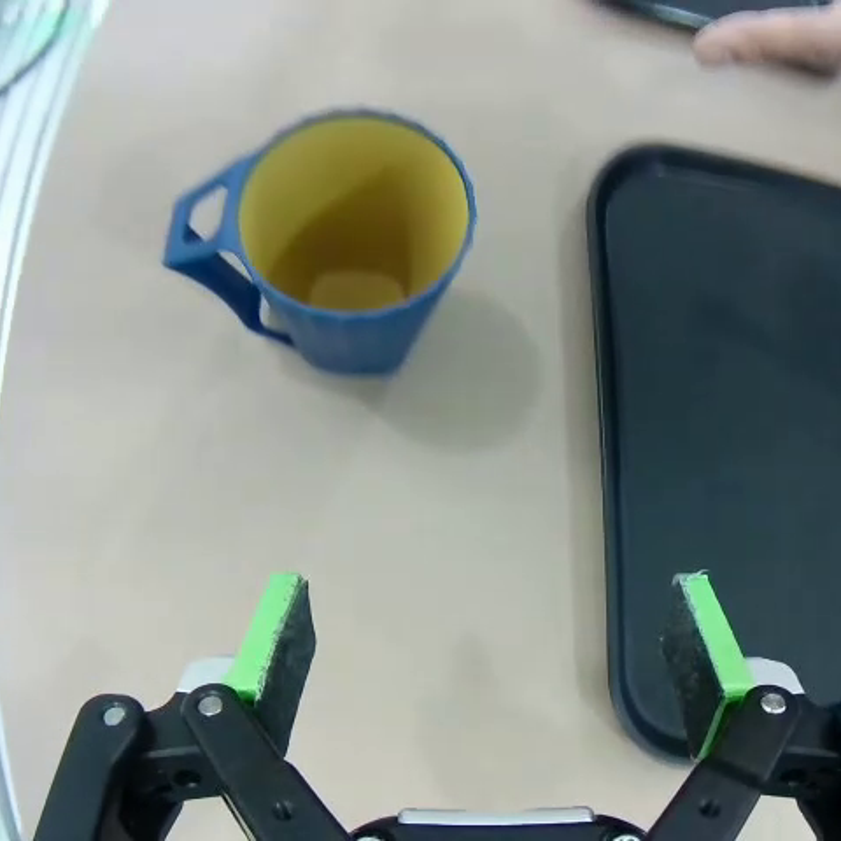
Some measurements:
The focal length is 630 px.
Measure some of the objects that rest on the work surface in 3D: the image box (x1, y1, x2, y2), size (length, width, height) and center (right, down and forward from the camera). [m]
1. blue mug: [163, 110, 477, 375]; [0.100, 0.078, 0.120]; [-0.038, -0.064, 0.253] m

